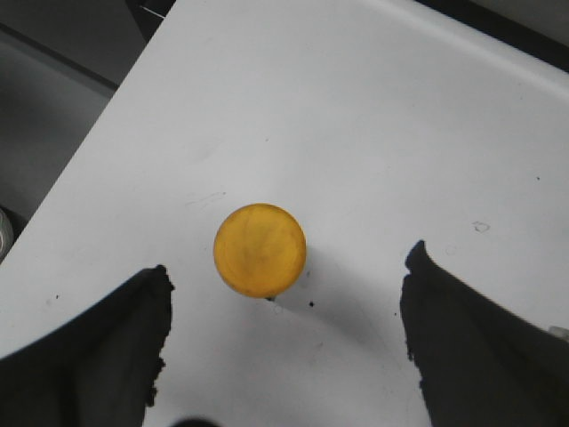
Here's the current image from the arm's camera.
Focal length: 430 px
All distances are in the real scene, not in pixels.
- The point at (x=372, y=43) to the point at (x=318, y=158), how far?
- 8.5 centimetres.
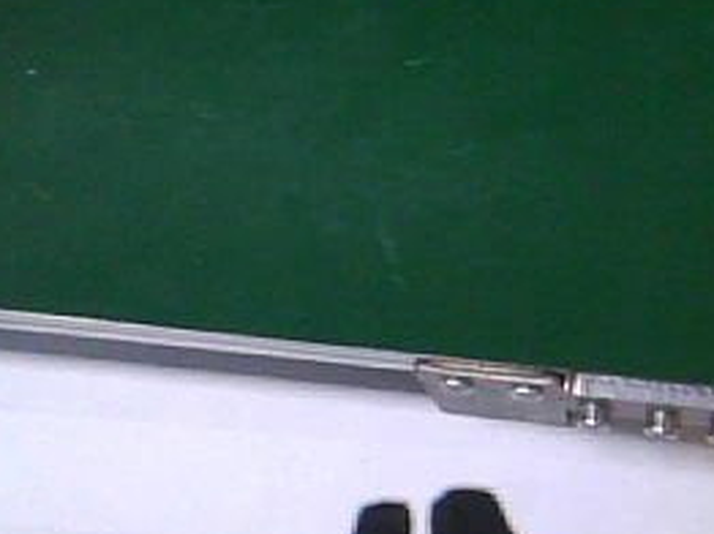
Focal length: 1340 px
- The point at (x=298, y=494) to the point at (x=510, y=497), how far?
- 5.6 centimetres.
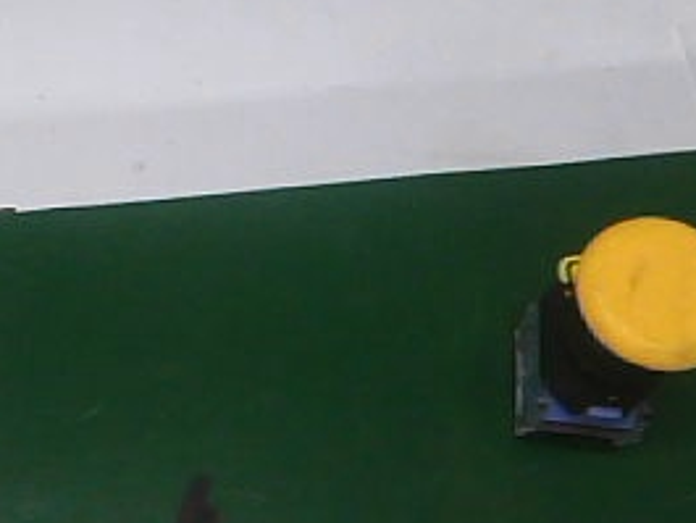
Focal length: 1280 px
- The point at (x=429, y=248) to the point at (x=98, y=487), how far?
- 12.2 centimetres.
